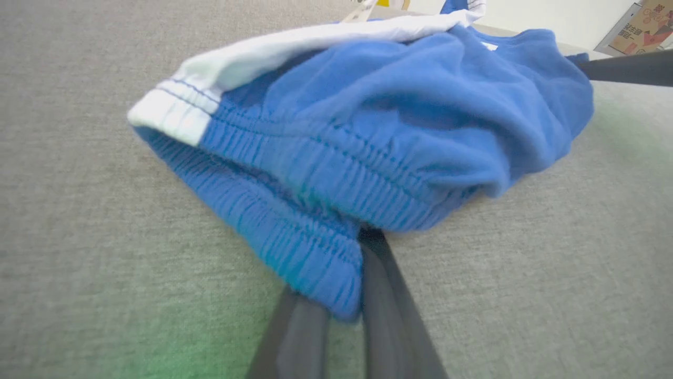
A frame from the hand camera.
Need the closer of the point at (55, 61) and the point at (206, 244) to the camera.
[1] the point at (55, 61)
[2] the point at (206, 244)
[2]
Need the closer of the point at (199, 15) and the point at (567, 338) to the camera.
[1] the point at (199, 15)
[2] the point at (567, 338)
[2]
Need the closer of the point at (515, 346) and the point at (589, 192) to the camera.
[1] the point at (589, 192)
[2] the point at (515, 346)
[2]
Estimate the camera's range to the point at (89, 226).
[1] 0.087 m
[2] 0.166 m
[1]
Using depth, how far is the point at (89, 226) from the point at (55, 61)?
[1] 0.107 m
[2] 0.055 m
[1]
